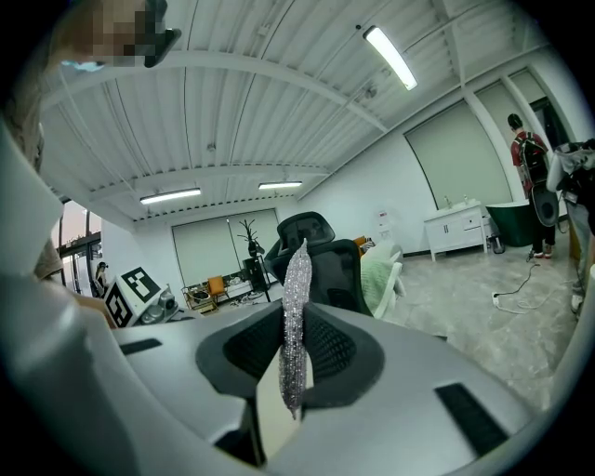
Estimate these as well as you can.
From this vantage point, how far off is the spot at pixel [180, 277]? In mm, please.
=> 3119 mm
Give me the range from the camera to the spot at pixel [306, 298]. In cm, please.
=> 10.3 cm
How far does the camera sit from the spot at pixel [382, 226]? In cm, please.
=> 280.7 cm
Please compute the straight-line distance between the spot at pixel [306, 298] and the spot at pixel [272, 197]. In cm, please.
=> 510.8 cm
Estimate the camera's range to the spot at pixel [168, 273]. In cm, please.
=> 294.3 cm
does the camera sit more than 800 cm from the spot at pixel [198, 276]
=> No
